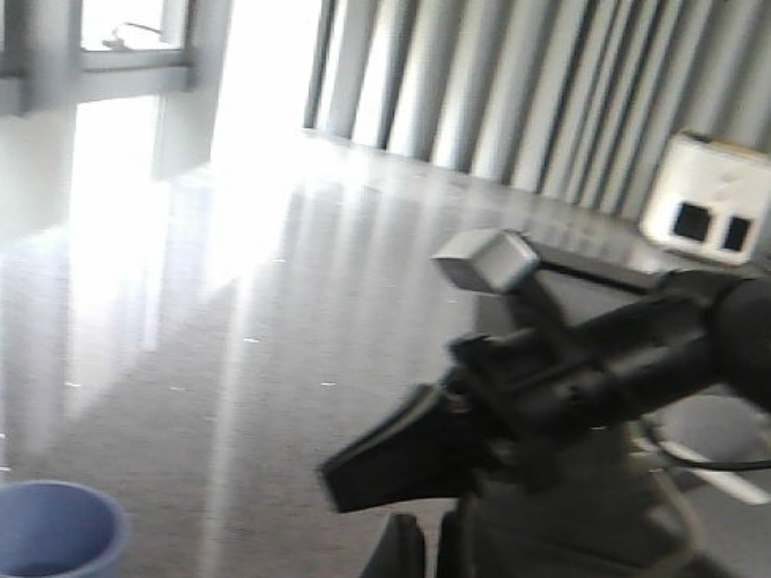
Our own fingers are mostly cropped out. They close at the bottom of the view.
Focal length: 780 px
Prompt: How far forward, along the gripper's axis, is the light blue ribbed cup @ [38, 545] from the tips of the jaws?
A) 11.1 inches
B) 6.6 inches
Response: A

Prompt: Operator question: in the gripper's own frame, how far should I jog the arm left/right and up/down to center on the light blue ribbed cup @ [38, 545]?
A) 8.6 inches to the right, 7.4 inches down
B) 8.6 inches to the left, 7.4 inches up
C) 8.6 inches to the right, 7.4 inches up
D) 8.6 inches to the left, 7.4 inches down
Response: D

